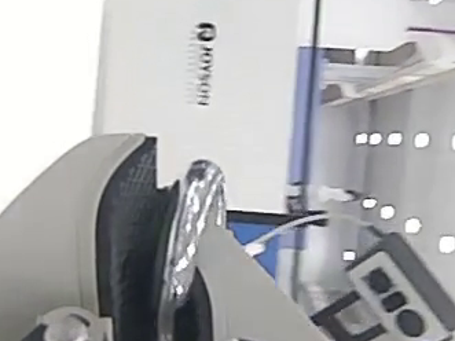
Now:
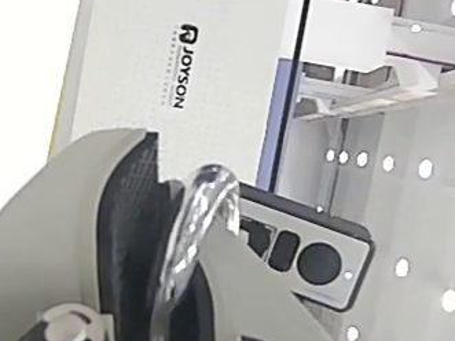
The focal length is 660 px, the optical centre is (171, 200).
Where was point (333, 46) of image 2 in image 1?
[352, 28]
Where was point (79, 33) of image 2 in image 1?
[99, 43]
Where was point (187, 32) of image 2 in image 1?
[205, 30]
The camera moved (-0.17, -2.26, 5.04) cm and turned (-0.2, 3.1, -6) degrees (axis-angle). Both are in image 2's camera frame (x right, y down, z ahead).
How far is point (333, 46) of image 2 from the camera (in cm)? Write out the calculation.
In image 1: (352, 28)
Lens distortion: small
With the camera's turn undone = (352, 28) rotated by (0.2, -3.1, 6) degrees = (331, 46)
Parallax in x = 331 - 333 = -2 px, too small to triangulate
Depth ≈ 869.9 cm
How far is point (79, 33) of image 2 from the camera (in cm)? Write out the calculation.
In image 1: (99, 43)
Lens distortion: small
With the camera's turn undone = (99, 43) rotated by (0.2, -3.1, 6) degrees = (80, 31)
Parallax in y = 31 - 33 = -2 px, too small to triangulate
Depth ≈ 314.0 cm
